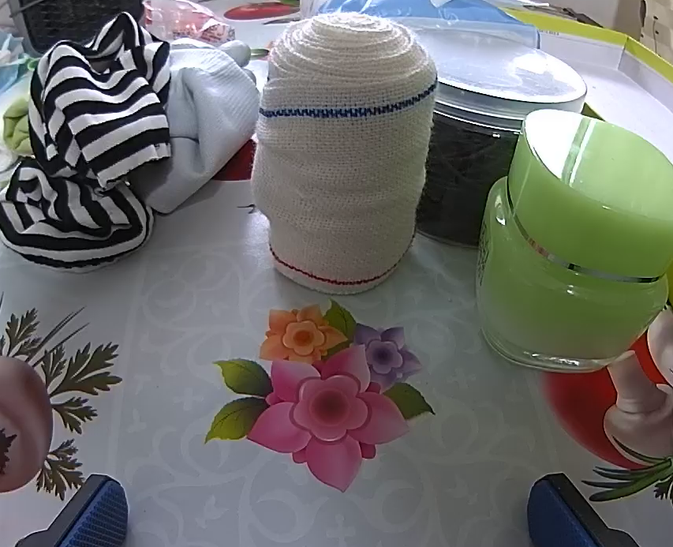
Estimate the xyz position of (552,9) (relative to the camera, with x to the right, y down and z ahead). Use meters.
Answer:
(0.253, -0.321, 0.476)

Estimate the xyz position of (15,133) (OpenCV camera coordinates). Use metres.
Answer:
(-0.156, -0.075, 0.195)

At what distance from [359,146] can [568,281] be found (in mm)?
59

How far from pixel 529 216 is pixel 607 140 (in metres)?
0.03

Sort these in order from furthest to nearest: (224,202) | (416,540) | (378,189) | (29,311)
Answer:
1. (224,202)
2. (29,311)
3. (378,189)
4. (416,540)

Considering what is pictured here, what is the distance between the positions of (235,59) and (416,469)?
182 mm

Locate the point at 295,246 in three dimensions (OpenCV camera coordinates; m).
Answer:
(-0.012, -0.008, 0.140)

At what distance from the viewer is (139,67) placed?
162mm

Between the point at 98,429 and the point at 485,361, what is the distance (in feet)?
0.37

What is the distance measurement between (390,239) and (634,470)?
0.10 m

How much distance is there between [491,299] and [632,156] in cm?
5.5

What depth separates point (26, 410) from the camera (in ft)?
0.39

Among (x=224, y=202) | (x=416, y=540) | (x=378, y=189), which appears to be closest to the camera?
(x=416, y=540)

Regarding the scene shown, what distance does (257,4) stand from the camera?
41.0 cm

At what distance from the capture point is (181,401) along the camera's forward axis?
0.407ft

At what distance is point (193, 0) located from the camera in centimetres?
43.8

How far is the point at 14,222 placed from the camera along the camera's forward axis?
15.2 cm

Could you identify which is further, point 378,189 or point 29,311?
point 29,311

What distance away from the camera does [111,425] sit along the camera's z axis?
118 millimetres

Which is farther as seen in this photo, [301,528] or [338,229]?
[338,229]

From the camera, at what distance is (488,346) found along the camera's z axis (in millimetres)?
138

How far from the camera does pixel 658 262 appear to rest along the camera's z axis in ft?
0.32
